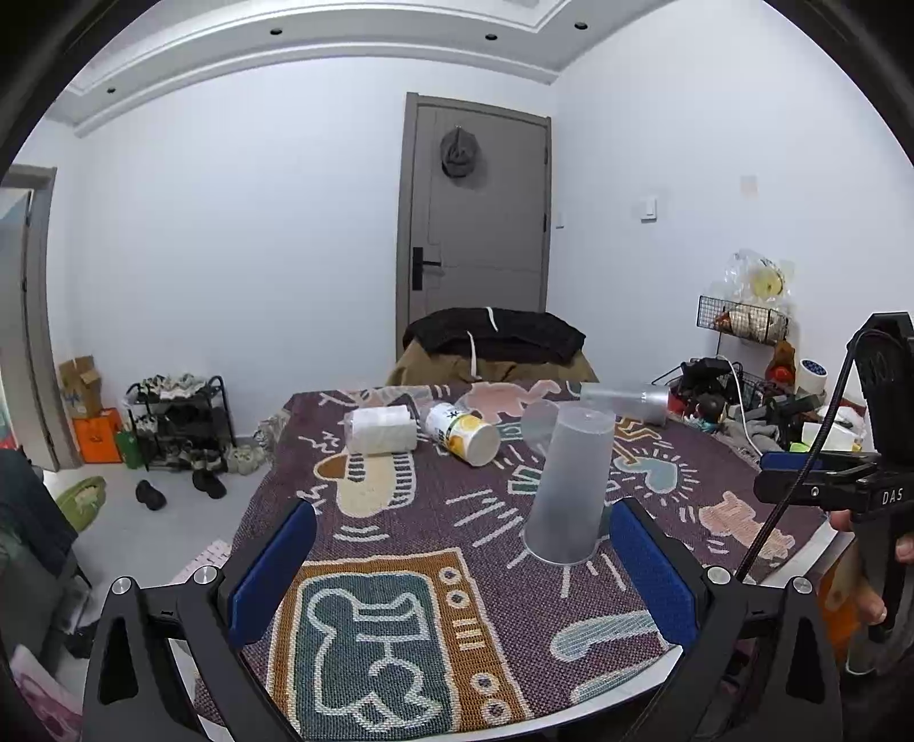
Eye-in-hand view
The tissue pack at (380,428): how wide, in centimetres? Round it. 7 cm.
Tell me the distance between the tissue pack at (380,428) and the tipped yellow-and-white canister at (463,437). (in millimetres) 119 mm.
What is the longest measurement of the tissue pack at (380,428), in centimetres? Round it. 11 cm.
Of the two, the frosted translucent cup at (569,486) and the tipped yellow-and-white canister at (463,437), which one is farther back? The tipped yellow-and-white canister.
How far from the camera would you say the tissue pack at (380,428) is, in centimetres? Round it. 49 cm.
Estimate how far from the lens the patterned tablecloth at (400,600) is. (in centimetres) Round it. 27 cm.
